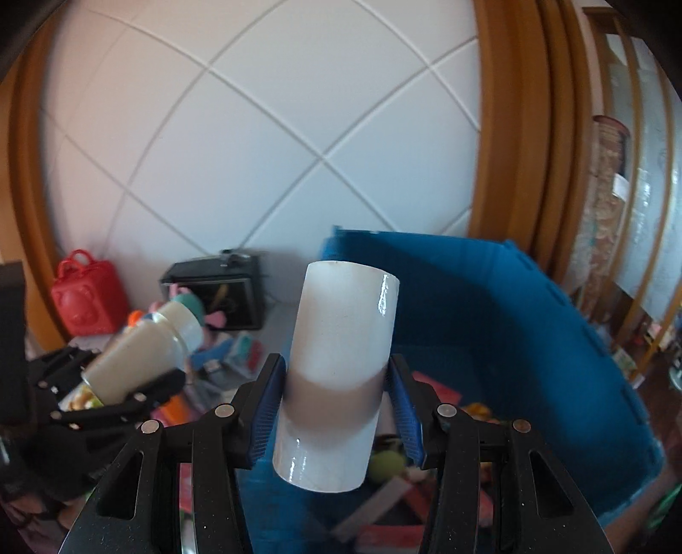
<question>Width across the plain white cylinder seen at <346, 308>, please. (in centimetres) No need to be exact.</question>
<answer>~4 centimeters</answer>
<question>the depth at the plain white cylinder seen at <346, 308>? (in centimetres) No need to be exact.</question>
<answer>~10 centimeters</answer>
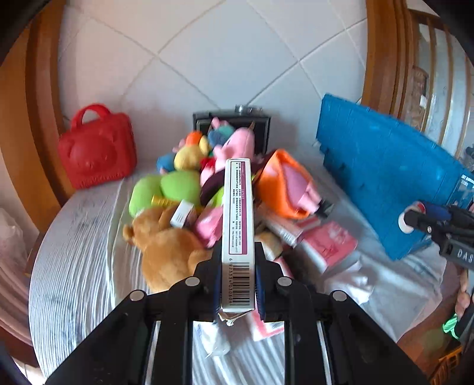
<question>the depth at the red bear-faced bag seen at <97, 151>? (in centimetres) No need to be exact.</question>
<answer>~45 centimeters</answer>
